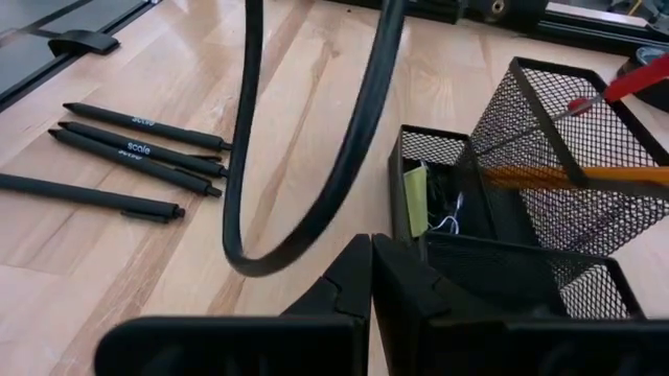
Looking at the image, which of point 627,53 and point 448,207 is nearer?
point 448,207

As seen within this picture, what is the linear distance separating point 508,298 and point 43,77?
409 mm

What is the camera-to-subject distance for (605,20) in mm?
513

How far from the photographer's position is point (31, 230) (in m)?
0.200

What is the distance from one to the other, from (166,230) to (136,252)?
0.068 feet

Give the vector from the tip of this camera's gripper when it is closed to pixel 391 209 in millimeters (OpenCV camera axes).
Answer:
(28, -4, 132)

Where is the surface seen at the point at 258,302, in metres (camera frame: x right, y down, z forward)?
(-0.043, 0.063, 0.188)

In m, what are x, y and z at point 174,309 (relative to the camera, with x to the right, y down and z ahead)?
(-0.087, 0.064, 0.180)

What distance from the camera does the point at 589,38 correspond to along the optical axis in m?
0.466

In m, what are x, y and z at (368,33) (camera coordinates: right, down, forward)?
(0.040, -0.196, 0.424)

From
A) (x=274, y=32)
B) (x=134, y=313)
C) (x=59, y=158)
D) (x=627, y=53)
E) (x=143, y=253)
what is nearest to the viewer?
(x=134, y=313)

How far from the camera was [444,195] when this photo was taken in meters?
0.251

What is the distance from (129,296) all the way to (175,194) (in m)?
0.072

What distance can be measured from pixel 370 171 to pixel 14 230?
231 mm

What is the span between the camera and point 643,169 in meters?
0.161

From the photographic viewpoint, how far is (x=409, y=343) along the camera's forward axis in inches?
2.59

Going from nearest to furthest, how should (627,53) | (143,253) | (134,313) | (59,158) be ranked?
1. (134,313)
2. (143,253)
3. (59,158)
4. (627,53)

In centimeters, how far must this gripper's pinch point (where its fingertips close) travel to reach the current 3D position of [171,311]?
12.9

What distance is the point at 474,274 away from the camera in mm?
202

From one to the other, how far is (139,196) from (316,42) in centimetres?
26.7

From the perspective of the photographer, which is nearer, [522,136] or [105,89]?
[522,136]

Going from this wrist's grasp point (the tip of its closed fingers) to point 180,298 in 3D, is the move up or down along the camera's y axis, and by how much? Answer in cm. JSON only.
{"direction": "down", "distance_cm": 4.1}

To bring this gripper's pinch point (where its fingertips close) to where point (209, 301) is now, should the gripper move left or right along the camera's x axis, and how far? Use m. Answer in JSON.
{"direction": "left", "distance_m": 0.080}

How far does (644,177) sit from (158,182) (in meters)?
0.281

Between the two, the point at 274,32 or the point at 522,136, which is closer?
the point at 522,136

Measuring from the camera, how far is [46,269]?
186 mm

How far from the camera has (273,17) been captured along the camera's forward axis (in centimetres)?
42.6
